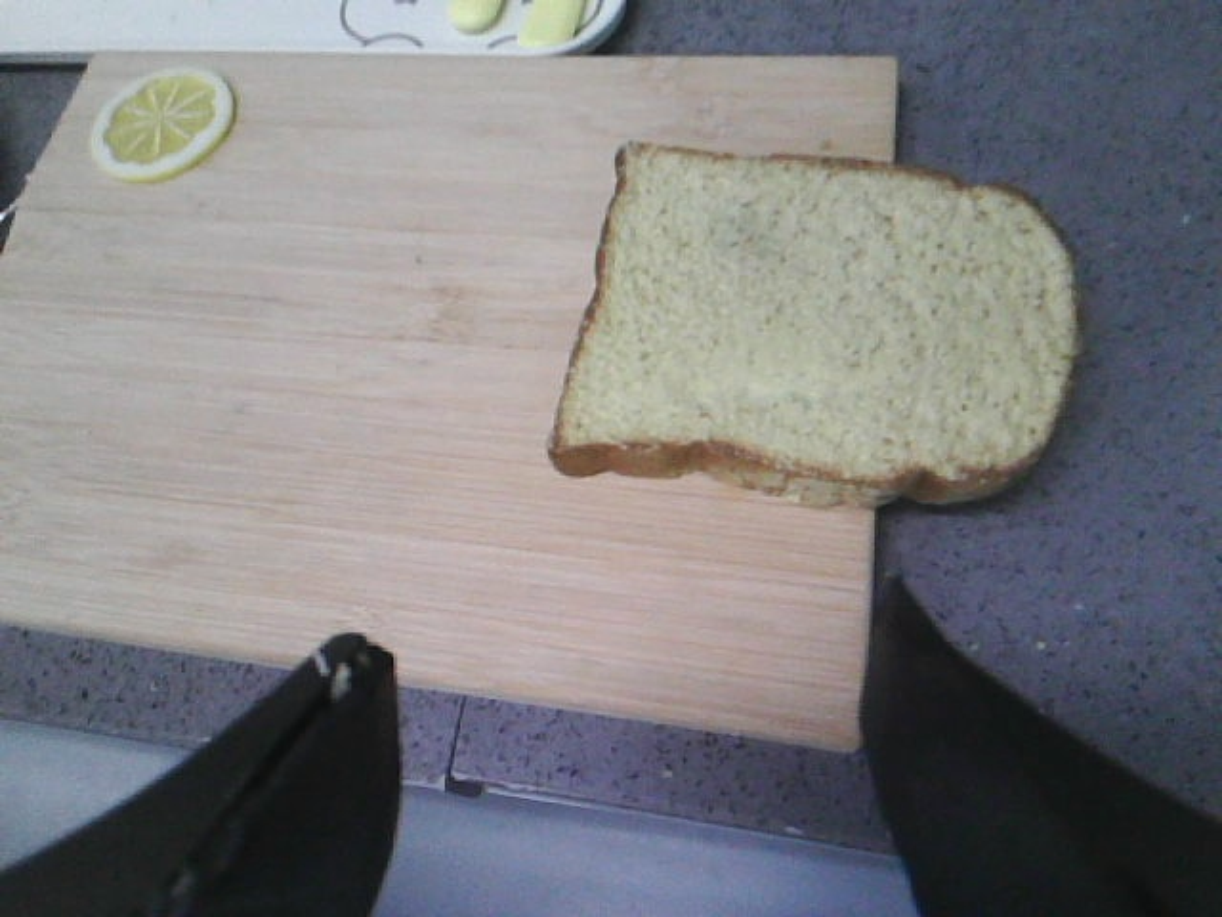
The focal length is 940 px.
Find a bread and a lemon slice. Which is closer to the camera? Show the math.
Bread: pixel (821, 333), depth ≈ 27.3 cm
Lemon slice: pixel (172, 115), depth ≈ 37.0 cm
Comparison: 27.3 < 37.0
Closer to the camera: bread
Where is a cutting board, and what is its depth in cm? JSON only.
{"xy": [281, 358], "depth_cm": 31.9}
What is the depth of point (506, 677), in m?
0.263
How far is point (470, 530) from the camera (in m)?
0.283
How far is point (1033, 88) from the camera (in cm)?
34.0
